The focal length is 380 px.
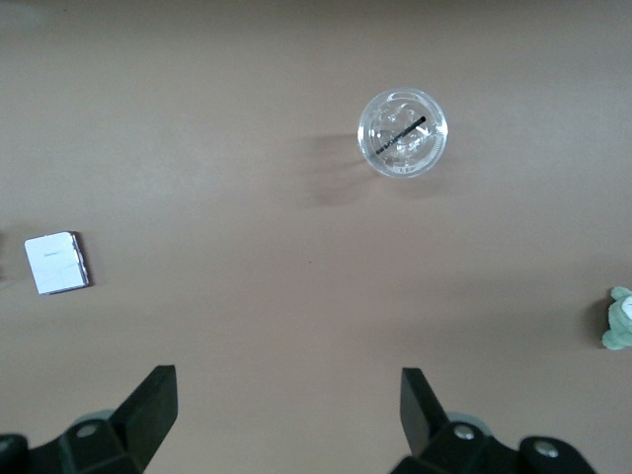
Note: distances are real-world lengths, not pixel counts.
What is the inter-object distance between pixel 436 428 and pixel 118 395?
24.95 inches

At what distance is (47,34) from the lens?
55.6cm

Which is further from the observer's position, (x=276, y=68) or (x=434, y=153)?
(x=276, y=68)

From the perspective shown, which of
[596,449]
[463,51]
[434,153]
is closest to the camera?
[434,153]

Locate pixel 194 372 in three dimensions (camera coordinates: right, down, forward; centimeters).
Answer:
(-19.5, 21.1, 59.7)

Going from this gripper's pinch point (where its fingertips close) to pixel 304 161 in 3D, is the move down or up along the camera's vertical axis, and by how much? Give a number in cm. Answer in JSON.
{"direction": "up", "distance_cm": 17.4}

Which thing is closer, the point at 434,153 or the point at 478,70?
the point at 434,153

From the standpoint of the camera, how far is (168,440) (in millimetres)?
608

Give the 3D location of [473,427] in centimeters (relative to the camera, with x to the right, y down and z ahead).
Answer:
(4.4, 5.3, 10.6)

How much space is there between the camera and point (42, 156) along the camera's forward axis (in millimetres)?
571

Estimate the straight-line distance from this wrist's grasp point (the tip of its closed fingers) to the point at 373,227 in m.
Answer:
0.426

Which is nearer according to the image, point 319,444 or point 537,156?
point 537,156

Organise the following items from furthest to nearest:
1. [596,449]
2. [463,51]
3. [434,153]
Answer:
[596,449], [463,51], [434,153]

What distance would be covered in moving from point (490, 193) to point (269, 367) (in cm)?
42.8

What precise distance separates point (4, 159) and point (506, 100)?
75.2cm

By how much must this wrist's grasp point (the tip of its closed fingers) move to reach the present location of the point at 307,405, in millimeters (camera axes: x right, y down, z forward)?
(-6, 203, 435)

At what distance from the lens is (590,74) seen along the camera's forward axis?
1.795 feet

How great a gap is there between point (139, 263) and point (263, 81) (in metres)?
0.331

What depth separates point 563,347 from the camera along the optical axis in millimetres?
583

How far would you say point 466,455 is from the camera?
9.5 cm

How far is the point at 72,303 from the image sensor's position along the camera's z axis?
590 millimetres

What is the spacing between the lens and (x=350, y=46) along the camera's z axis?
55.0 centimetres

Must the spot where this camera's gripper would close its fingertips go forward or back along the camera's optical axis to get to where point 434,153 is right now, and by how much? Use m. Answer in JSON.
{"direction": "forward", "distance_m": 0.259}

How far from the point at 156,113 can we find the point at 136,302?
0.289 meters

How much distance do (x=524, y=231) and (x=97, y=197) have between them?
64.6 cm

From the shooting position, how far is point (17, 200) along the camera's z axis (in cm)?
57.7

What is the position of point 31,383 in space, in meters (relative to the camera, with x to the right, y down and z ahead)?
(-0.457, 0.231, 0.603)
